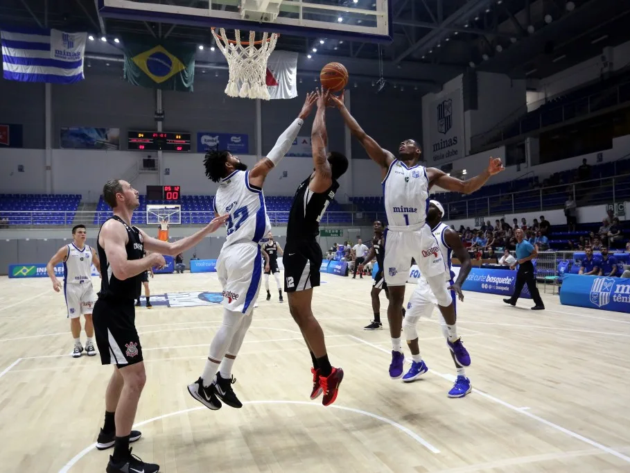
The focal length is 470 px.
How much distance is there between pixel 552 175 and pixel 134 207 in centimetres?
2471

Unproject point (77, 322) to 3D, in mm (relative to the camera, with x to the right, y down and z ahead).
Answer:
(-3600, 1307, 7016)

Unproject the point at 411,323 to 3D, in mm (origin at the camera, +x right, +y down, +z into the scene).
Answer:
(1068, 966, 5179)

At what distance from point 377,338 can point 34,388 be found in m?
4.95

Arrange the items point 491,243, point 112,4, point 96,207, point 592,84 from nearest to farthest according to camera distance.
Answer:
point 112,4 < point 491,243 < point 592,84 < point 96,207

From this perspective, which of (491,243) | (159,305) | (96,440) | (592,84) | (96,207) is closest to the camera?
(96,440)

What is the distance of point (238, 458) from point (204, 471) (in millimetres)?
290

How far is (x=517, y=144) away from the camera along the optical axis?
2696 centimetres

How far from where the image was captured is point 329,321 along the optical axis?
9.79 m

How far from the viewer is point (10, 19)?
78.8 feet

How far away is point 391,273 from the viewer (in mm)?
4672

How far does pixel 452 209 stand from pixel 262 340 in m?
21.7

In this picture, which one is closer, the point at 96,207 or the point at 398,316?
the point at 398,316

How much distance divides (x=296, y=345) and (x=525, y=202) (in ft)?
60.6

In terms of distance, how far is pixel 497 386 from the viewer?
16.1ft

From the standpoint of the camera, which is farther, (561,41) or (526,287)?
(561,41)

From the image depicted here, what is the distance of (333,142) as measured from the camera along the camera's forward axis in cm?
3370

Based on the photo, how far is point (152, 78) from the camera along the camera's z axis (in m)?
21.0

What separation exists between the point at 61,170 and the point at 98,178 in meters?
2.25

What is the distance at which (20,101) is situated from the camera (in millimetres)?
28542

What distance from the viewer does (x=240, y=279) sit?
12.7ft

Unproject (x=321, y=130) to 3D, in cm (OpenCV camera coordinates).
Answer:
(5, -94, 410)

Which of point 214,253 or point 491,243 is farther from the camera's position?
point 214,253
